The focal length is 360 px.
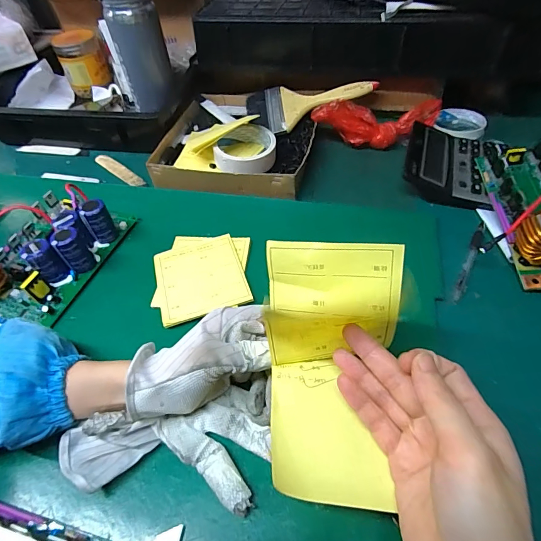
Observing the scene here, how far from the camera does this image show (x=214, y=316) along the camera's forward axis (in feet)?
0.979

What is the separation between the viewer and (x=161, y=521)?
276mm

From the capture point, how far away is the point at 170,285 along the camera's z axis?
0.405 meters

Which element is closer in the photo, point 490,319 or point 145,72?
point 490,319

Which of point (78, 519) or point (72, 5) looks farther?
point (72, 5)

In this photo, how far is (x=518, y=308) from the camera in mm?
372

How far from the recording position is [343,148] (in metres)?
0.568

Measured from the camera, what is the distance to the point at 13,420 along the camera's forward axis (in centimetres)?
27.2

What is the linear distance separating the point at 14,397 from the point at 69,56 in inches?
27.47

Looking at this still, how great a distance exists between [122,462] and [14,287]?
0.851 feet

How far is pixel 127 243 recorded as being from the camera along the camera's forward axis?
0.471 meters

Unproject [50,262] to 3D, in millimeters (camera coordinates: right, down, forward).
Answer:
(-243, -10, 399)

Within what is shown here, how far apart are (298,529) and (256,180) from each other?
0.372 metres

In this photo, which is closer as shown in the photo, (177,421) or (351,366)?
(351,366)

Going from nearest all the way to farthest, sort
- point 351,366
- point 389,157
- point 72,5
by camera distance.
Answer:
point 351,366
point 389,157
point 72,5

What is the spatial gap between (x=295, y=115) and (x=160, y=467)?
19.83 inches

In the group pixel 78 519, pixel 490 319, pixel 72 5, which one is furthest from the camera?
pixel 72 5

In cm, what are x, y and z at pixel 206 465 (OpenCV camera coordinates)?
(-5.0, 14.9, 28.5)

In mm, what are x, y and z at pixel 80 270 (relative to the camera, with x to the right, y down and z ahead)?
(-224, -1, 428)

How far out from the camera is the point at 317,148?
1.857ft

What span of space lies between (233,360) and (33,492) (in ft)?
0.649

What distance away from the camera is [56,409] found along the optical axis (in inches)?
11.56

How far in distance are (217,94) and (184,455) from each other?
0.572 metres
